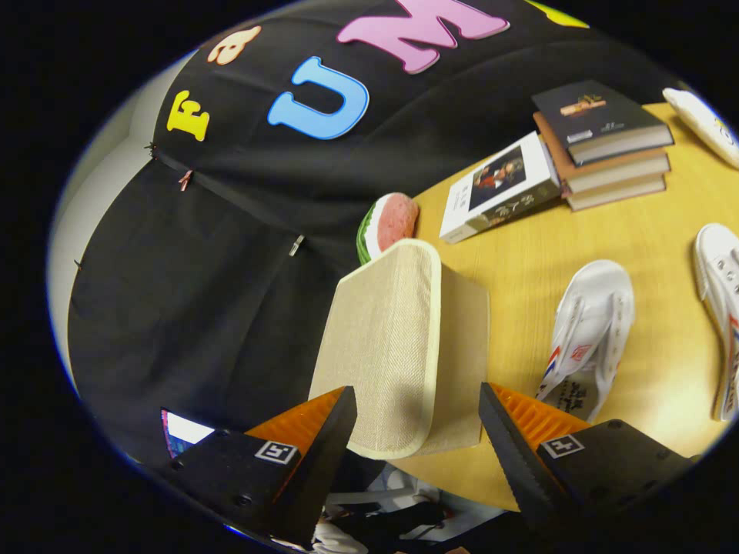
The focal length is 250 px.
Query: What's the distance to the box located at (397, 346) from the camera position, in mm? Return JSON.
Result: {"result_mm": 223}
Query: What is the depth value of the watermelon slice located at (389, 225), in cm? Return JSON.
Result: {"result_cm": 60.5}
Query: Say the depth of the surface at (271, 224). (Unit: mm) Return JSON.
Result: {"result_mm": 1140}
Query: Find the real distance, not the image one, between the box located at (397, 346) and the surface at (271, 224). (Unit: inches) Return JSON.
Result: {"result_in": 43.7}
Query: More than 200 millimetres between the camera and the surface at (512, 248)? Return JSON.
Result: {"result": true}
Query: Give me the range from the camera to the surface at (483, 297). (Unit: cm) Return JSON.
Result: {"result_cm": 33.9}
